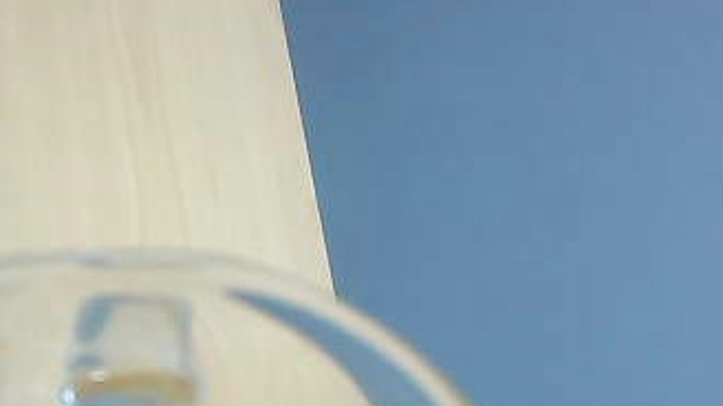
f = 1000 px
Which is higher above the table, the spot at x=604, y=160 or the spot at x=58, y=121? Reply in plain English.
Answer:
It's the spot at x=604, y=160.
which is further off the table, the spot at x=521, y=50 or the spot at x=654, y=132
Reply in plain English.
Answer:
The spot at x=654, y=132 is higher.
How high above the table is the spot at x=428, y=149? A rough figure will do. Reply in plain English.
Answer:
Its height is 87 mm.
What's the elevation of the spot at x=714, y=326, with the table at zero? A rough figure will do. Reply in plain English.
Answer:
It's 226 mm up.
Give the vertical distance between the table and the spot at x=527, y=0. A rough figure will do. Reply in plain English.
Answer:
It's 173 mm up.
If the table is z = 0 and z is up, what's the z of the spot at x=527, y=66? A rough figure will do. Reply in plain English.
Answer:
It's 162 mm up.
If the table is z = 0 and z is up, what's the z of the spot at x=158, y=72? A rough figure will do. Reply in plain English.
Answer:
It's 0 mm up.
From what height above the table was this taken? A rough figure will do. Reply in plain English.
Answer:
The camera is at 303 mm.
